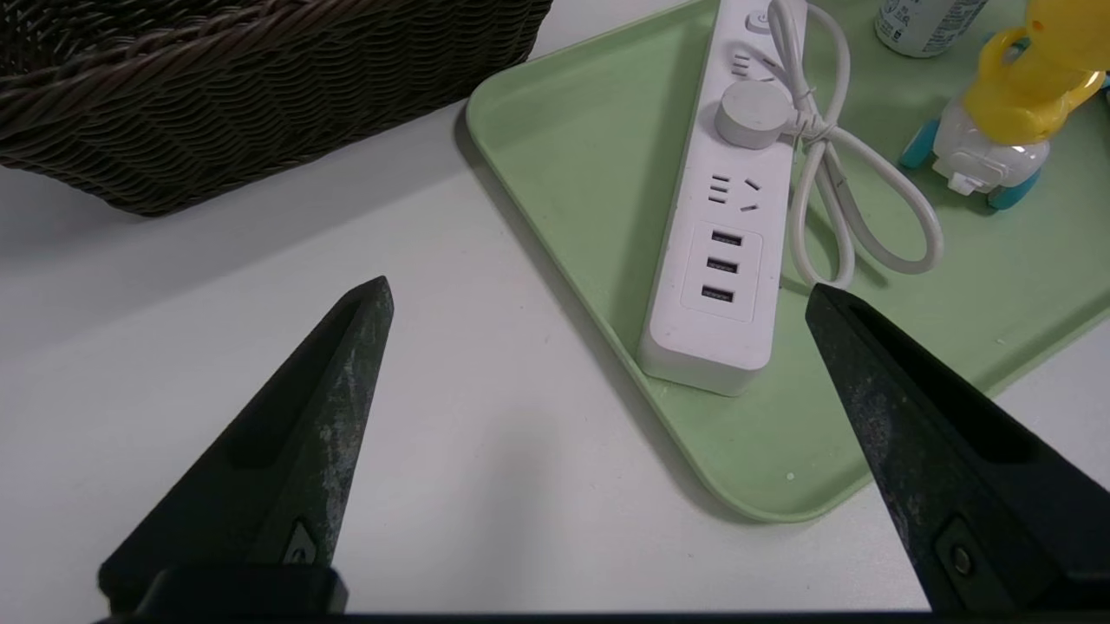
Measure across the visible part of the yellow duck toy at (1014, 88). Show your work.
Actual span ≈ 4.6 cm
Opposite edges: (979, 61), (1062, 125)
Apparent span = √((1062 - 979)² + (125 - 61)²) = 105 px
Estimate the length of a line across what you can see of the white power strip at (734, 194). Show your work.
Actual span ≈ 4.8 cm
Opposite edges: (679, 182), (786, 206)
Apparent span = √((786 - 679)² + (206 - 182)²) = 110 px
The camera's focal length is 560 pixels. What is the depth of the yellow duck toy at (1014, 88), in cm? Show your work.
Depth = focal length · actual span / apparent span = 560 · 4.6 / 105 = 24.5 cm
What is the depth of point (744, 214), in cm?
24.0
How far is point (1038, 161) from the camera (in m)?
0.256
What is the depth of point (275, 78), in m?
0.231
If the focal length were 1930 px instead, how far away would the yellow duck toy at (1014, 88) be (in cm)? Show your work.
Depth = focal length · actual span / apparent span = 1930 · 4.6 / 105 = 84.6 cm
